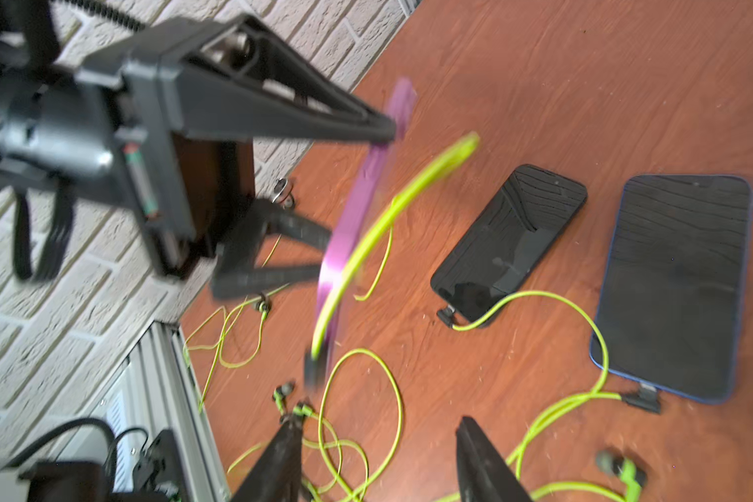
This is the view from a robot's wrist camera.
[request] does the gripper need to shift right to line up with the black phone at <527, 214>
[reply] Yep
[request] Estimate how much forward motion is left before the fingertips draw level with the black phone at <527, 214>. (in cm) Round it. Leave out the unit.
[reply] 22
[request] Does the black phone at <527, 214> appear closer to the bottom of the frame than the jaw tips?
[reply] Nope
